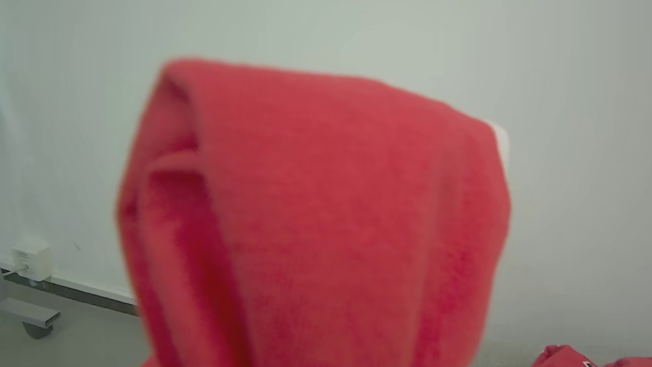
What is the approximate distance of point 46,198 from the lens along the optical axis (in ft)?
2.85

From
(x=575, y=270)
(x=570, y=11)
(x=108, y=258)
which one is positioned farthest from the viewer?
(x=108, y=258)

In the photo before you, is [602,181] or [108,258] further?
[108,258]

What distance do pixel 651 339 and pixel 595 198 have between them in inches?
13.78

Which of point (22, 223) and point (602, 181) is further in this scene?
point (22, 223)

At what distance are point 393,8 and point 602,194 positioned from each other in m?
0.49

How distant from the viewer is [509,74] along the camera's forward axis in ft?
1.69

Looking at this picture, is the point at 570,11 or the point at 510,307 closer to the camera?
the point at 570,11

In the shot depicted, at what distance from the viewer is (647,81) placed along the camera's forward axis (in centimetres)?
45.9

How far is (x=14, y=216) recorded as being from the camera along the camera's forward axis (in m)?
0.92

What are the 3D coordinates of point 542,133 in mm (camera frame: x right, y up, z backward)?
(372, 88, -522)

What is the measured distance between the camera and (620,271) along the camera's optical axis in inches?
21.19

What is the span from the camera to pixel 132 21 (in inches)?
26.53

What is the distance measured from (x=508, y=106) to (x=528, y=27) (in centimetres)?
12.3

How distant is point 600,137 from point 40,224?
132.0 cm

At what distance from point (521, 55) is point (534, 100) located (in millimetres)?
77

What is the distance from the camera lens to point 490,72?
52.3 centimetres

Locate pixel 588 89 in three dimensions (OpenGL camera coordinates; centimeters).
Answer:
(42.8, 15.6, -48.7)

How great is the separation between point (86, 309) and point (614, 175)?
1302mm

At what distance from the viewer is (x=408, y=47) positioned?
1.804ft

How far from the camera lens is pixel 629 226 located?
1.693ft

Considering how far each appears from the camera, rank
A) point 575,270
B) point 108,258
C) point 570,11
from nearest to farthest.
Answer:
1. point 570,11
2. point 575,270
3. point 108,258

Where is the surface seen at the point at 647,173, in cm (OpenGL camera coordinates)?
(55.2, 2.1, -48.8)
